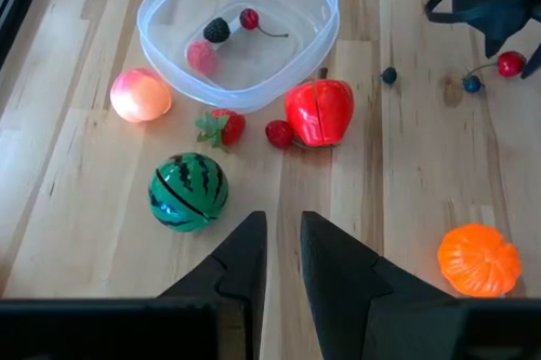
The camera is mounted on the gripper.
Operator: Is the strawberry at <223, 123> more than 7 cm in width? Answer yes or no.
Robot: No.
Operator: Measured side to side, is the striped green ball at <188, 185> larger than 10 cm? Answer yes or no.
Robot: No.
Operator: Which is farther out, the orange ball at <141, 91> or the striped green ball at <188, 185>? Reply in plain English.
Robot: That would be the orange ball.
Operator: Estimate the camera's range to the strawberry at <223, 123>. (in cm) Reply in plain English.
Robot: Its depth is about 30.4 cm.
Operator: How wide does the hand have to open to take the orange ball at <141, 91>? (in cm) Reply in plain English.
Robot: 5.3 cm
